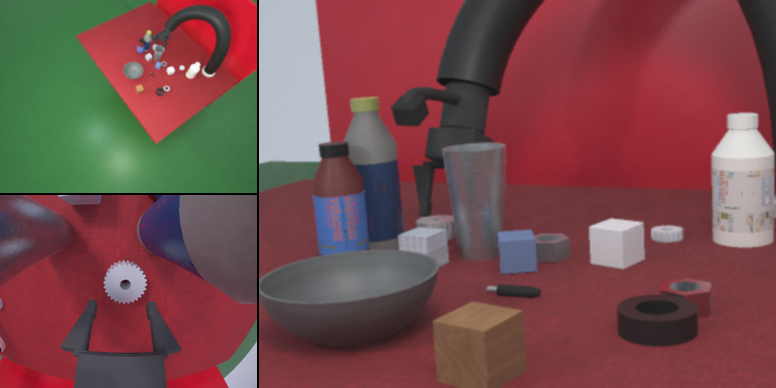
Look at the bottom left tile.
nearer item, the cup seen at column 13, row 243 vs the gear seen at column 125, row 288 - the cup
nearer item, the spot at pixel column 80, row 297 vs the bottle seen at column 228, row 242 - the bottle seen at column 228, row 242
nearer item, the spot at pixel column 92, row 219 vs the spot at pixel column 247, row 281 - the spot at pixel column 247, row 281
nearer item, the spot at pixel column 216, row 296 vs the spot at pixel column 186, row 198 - the spot at pixel column 186, row 198
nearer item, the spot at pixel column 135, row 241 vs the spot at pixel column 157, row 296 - the spot at pixel column 135, row 241
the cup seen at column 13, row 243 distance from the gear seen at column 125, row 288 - 11.5 centimeters
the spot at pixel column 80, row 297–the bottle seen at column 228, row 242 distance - 16.2 centimeters
